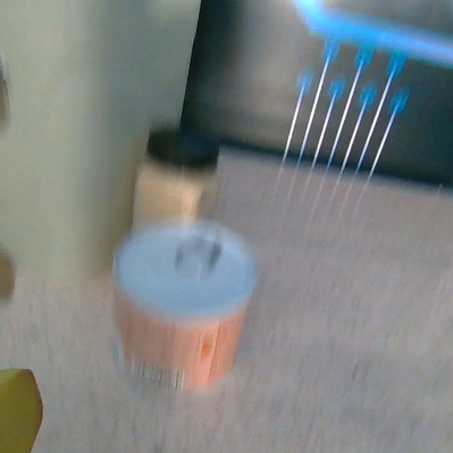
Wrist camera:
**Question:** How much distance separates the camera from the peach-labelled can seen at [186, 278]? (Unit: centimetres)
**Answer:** Roughly 22.8 centimetres from the viewpoint.

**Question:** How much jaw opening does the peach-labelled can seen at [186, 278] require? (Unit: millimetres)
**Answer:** Close to 65 millimetres.

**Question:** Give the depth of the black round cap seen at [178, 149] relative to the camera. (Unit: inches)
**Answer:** I'd say 9.8 inches.

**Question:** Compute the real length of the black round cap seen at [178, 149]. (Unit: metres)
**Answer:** Roughly 0.039 metres.

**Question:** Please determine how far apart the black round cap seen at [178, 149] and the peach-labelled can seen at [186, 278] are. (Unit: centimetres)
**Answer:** About 7.3 centimetres.

